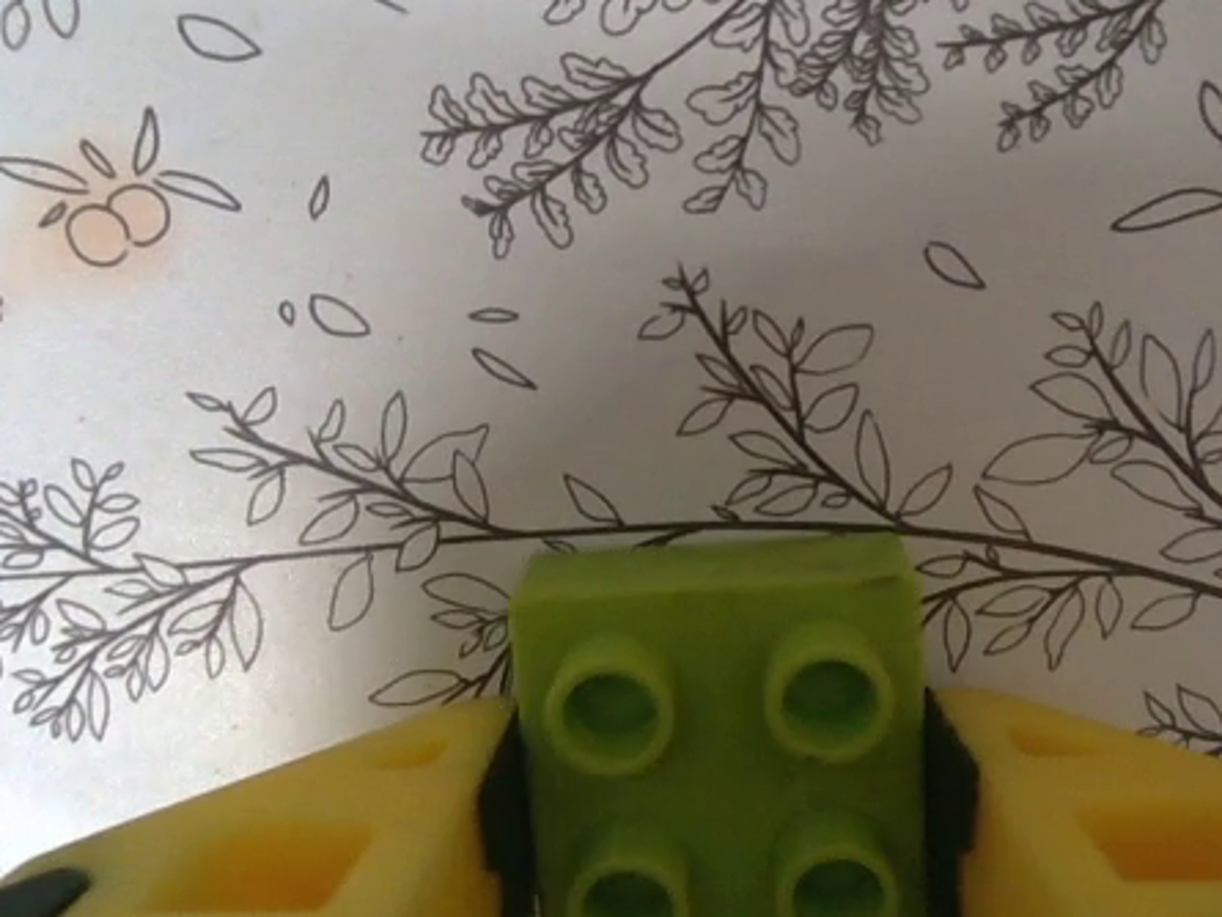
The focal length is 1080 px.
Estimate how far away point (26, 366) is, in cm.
8.8
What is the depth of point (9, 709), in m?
0.09
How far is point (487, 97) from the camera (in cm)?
8.5
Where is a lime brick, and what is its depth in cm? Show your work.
Position in the image: (720, 698)
Edge pixels: (530, 769), (917, 765)
Size in the image = sqrt((917 - 530)^2 + (769 - 765)^2) = 387 px
Actual size: about 3.0 cm
Distance = focal length * actual size / size in the image = 1080 * 3.0 / 387 = 8.4 cm
